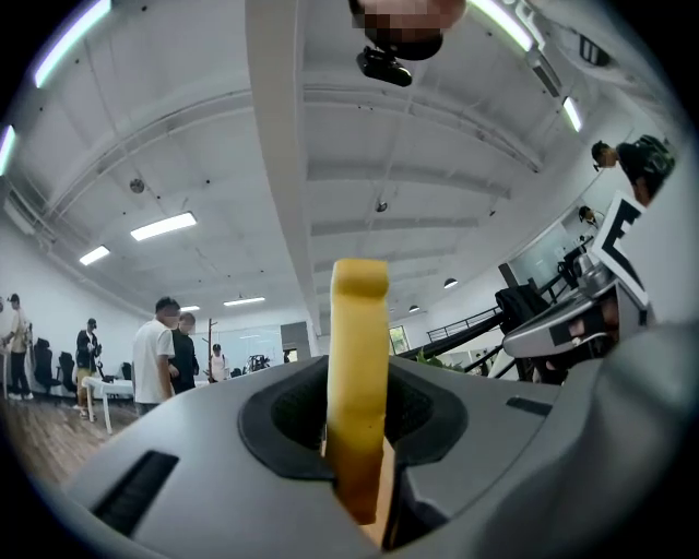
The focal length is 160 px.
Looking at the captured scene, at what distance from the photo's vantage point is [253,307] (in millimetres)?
5348

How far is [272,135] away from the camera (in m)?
0.694

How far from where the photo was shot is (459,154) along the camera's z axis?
2.446m

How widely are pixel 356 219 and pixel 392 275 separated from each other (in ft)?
12.022

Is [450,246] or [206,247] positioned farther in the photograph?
[450,246]

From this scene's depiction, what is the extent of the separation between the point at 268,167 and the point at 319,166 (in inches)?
74.15

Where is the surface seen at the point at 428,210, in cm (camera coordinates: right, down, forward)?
(211.8, -177.4, 395.5)

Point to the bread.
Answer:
[357,382]

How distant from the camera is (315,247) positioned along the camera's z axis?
4.214m

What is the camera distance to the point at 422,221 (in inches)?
169.38

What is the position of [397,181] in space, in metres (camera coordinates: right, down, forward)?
(0.917, -1.811, 2.819)

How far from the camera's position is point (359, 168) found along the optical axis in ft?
8.373

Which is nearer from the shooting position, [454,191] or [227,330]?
[454,191]

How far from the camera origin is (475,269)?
574.5 cm

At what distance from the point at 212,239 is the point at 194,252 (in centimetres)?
72.8

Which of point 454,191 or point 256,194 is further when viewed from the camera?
point 454,191

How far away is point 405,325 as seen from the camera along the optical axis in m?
8.544

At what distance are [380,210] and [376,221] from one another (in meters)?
1.637
